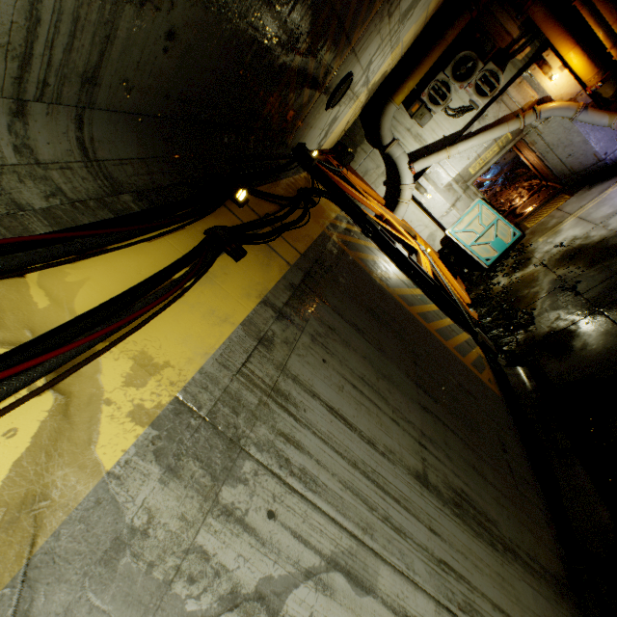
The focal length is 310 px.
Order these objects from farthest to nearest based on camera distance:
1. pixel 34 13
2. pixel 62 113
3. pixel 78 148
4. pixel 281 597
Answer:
pixel 78 148 → pixel 62 113 → pixel 34 13 → pixel 281 597

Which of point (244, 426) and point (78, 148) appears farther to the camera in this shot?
point (78, 148)

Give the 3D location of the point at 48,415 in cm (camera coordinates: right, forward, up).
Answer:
(-110, 130, -45)

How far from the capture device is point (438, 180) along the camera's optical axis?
11.1 meters

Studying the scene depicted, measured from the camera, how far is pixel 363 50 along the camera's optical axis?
20.4ft

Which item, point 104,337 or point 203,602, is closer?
point 203,602

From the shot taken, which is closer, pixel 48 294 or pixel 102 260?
pixel 48 294

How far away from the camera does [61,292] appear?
5.44 ft

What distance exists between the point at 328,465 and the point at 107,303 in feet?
5.56

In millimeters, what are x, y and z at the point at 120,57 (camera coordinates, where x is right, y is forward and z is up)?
(-1268, 2076, 1690)

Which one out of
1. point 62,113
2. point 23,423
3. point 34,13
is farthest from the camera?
point 62,113

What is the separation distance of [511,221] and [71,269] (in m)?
14.5

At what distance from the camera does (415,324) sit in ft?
16.7

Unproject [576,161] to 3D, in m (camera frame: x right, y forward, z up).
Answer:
(8.72, 10.05, 4.79)

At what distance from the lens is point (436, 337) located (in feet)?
17.6

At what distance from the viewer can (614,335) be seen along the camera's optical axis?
5828 mm

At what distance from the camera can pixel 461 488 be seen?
117 inches

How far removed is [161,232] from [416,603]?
3.03 metres

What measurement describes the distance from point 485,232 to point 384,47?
6796mm

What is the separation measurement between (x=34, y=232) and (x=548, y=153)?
45.0 feet

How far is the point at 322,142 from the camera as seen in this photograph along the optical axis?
9.34 metres

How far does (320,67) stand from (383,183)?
24.2 feet

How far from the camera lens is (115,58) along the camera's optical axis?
6.74 ft
